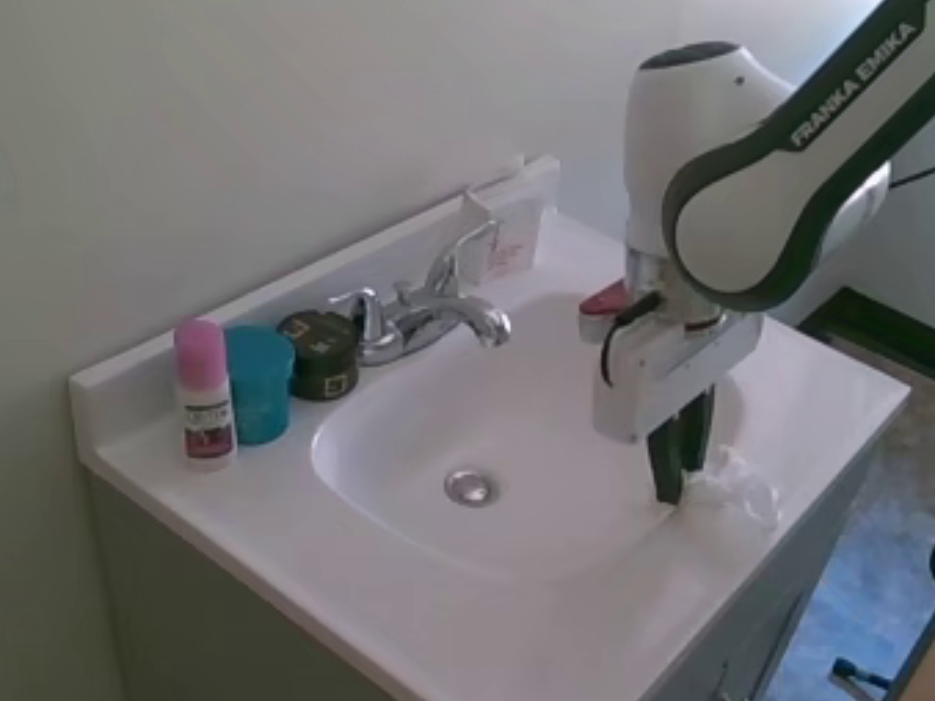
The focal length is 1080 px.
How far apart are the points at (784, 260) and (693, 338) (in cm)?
19.3
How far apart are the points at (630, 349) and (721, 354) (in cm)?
12.8
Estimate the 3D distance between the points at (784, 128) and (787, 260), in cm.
7.4
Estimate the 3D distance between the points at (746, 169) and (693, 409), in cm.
29.1
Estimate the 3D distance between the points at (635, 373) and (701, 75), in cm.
20.0
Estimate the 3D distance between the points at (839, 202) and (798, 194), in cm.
2.3
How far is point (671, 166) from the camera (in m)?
0.729
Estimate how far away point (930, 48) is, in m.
0.552
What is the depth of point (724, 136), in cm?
71.8
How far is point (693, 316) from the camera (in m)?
0.784
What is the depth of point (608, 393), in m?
0.782
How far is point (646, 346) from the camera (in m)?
0.766
